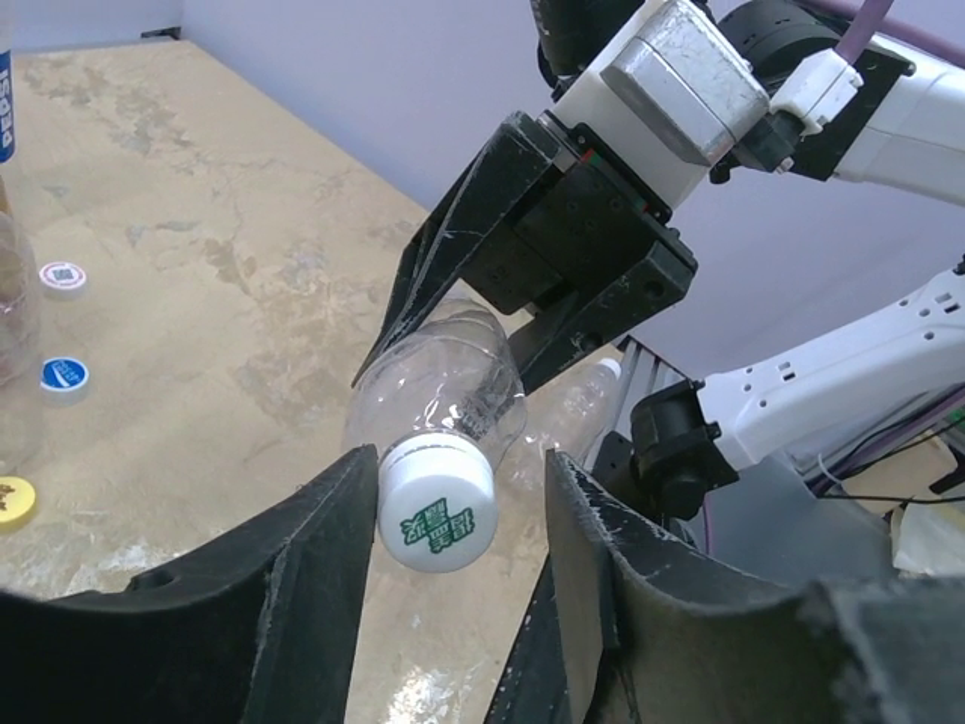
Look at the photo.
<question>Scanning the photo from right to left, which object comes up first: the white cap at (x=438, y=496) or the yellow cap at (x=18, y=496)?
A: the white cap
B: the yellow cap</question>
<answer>A</answer>
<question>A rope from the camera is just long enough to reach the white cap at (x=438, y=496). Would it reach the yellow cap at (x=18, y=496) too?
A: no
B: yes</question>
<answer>A</answer>
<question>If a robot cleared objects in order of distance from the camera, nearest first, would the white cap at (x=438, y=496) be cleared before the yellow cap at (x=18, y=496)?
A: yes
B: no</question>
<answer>A</answer>
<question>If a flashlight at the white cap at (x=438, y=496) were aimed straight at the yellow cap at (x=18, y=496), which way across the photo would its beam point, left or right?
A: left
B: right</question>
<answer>A</answer>
